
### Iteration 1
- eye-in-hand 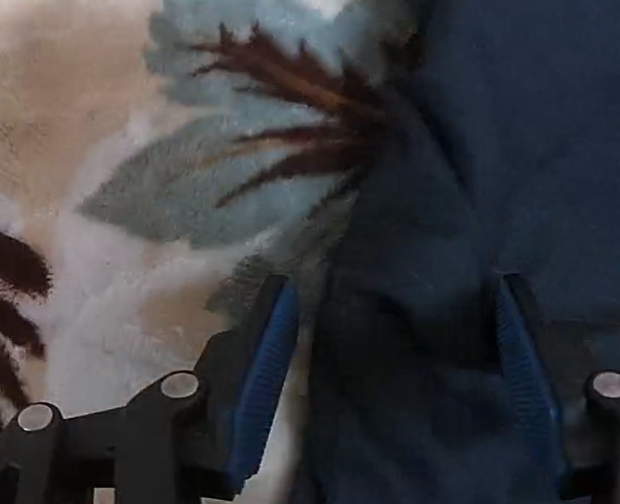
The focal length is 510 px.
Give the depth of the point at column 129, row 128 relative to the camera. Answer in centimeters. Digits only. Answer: 12.6

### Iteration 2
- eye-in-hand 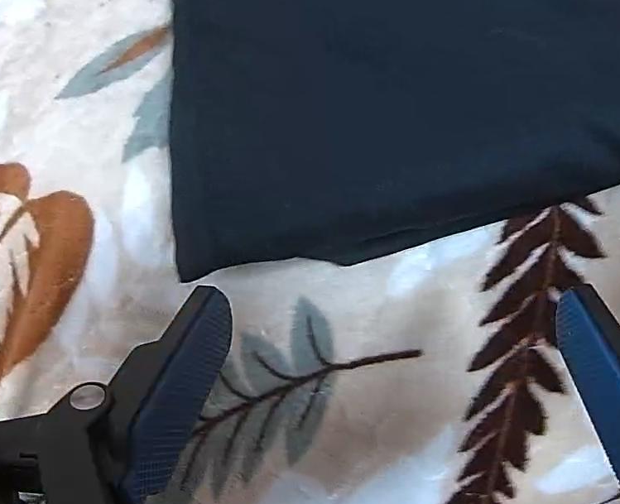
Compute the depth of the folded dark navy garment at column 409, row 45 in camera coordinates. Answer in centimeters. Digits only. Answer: 20.5
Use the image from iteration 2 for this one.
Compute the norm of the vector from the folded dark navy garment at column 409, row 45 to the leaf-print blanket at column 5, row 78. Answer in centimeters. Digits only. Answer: 22.4
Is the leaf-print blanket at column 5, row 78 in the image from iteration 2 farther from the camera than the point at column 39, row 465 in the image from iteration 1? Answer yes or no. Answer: Yes
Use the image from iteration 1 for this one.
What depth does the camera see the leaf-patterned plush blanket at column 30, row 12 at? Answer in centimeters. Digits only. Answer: 12.1
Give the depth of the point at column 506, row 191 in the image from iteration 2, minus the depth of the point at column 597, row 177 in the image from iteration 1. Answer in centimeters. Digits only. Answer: 4.4
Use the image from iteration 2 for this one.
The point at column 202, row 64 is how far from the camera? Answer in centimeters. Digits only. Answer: 21.8
